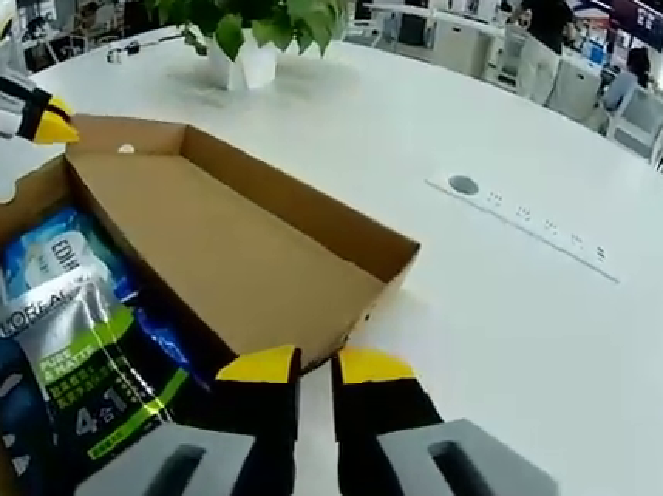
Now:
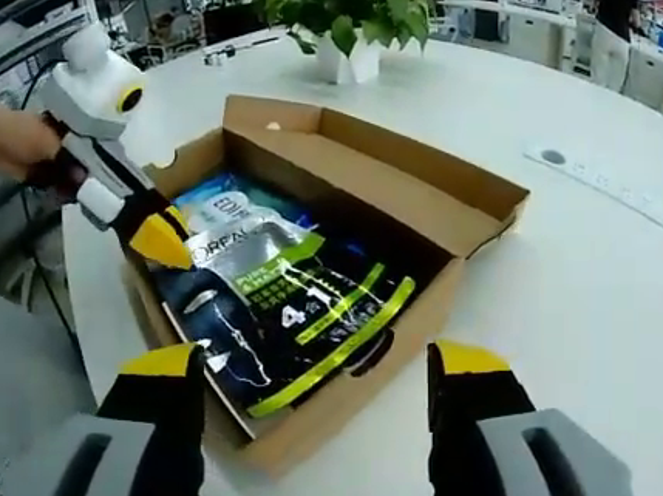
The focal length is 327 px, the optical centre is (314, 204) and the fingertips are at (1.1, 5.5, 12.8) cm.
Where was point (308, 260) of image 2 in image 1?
[111, 348]
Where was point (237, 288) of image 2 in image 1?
[39, 375]
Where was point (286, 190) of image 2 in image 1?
[114, 241]
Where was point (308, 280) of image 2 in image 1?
[108, 376]
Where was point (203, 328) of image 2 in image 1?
[11, 420]
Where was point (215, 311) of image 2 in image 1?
[19, 401]
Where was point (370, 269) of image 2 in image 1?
[171, 375]
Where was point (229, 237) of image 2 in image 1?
[47, 300]
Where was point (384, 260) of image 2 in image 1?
[188, 364]
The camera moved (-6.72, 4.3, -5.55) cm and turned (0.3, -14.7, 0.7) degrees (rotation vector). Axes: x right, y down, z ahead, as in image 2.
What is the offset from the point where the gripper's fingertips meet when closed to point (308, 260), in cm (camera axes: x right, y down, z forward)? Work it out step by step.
In image 1: (111, 348)
Lens distortion: too large to triangulate
Depth by eye ~ 22.1 cm
Right of the camera = (x - centre x) * depth / focal length = (308 - 314) * 22.1 / 327 = -0.4 cm
Down from the camera = (y - centre y) * depth / focal length = (260 - 204) * 22.1 / 327 = 3.8 cm
Offset = (right, down, depth) - fingertips = (-0.4, 3.8, 22.1) - (1.1, 5.5, 12.8) = (-1.5, -1.7, 9.3) cm
Would the fingertips close on that exact spot? no
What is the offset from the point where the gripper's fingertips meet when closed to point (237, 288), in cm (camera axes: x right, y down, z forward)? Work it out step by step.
In image 1: (39, 375)
Lens distortion: too large to triangulate
Depth by eye ~ 20.2 cm
Right of the camera ~ -5.0 cm
Down from the camera ~ 5.4 cm
Offset = (right, down, depth) - fingertips = (-5.0, 5.4, 20.2) - (1.1, 5.5, 12.8) = (-6.1, -0.1, 7.4) cm
Would the fingertips close on that exact spot? no
